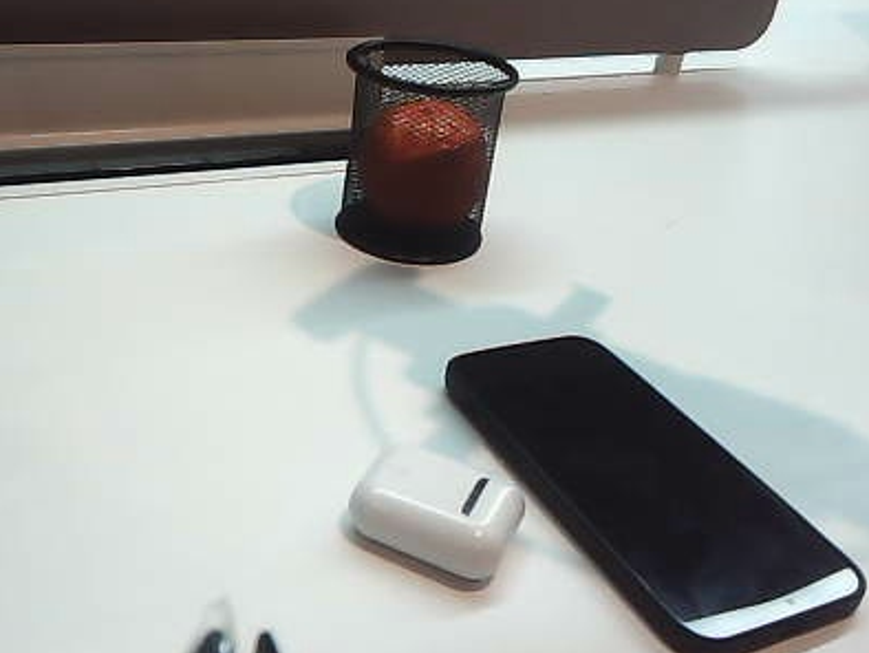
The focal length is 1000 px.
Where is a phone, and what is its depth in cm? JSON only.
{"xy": [726, 572], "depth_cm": 32.8}
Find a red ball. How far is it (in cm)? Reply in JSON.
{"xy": [424, 159], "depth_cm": 51.6}
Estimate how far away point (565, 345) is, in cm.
44.8
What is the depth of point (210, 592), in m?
0.31
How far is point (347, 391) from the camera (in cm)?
42.0
